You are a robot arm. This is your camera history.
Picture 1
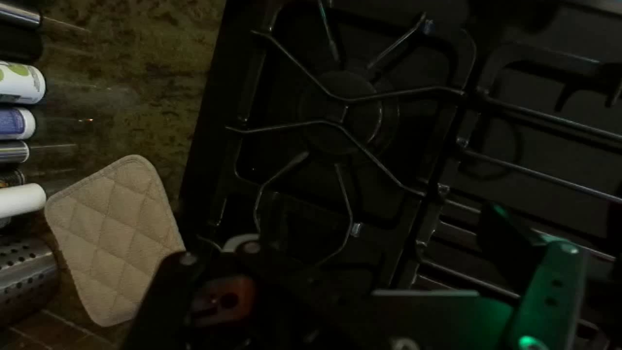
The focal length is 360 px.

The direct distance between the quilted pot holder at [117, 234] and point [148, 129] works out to 6 inches.
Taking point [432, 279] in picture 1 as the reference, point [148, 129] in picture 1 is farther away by 3 inches.
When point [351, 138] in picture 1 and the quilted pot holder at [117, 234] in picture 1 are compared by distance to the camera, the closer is point [351, 138] in picture 1.
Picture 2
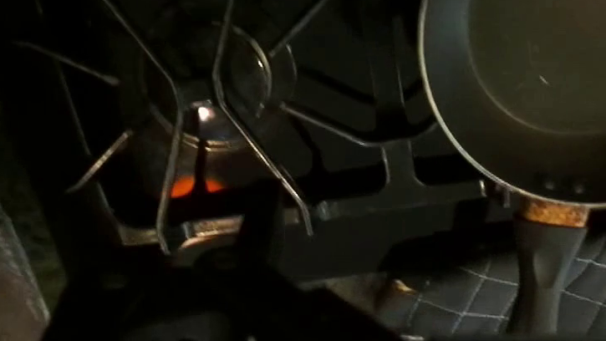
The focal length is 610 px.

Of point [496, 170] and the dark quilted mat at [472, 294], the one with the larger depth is the dark quilted mat at [472, 294].
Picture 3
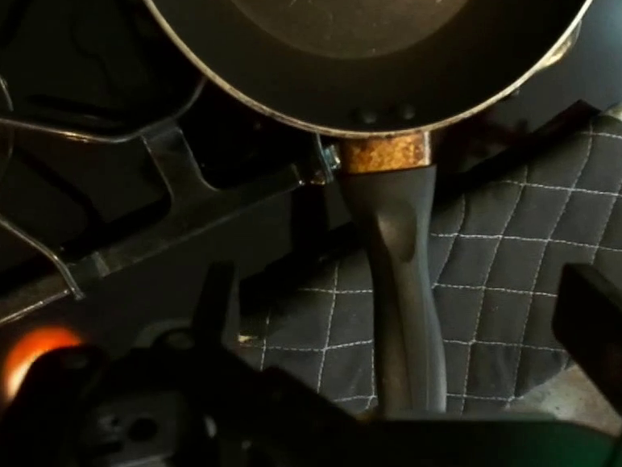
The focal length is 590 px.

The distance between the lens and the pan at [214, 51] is 9 inches.
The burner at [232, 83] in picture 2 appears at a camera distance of 16 inches.
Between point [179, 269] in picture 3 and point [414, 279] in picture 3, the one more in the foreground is point [414, 279] in picture 3.
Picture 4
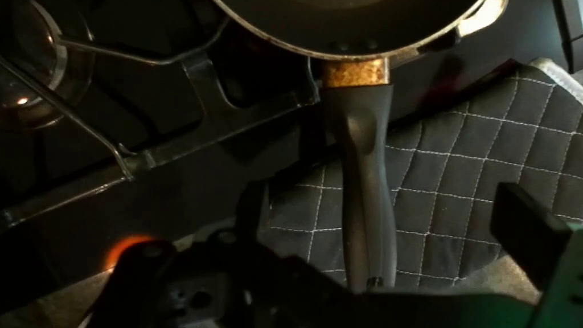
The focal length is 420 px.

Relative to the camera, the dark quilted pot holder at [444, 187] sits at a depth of 14 inches.
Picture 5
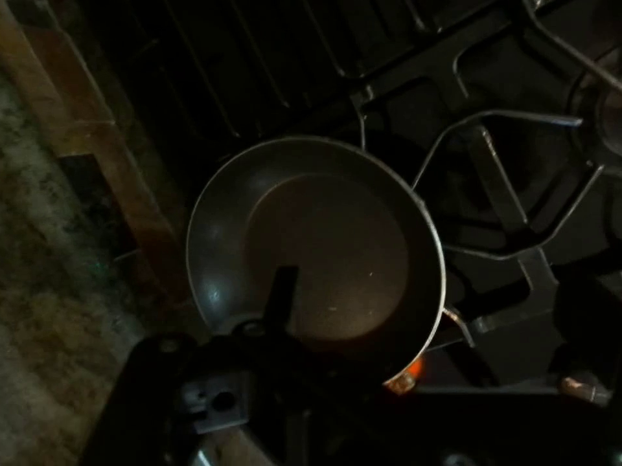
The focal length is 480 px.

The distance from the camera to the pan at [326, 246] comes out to 15 inches.
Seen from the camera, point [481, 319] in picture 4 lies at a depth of 3 inches.
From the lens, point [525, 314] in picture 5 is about 14 inches away.
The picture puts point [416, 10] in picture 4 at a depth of 10 inches.
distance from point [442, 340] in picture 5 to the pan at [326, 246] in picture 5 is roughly 5 inches
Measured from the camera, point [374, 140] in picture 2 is 15 inches away.
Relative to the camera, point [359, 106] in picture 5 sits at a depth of 15 inches.
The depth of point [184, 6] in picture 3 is 9 inches.
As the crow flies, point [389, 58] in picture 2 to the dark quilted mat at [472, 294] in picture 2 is 7 inches.
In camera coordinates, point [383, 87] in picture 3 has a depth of 10 inches.
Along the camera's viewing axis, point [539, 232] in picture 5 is 14 inches out.
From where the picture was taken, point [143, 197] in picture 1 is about 18 inches away.
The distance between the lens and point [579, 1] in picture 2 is 13 inches.
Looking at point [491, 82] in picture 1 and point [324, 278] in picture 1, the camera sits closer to point [324, 278] in picture 1.
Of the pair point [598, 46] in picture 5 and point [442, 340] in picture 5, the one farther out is point [442, 340] in picture 5.
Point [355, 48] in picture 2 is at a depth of 16 inches.
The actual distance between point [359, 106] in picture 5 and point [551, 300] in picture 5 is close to 8 inches.
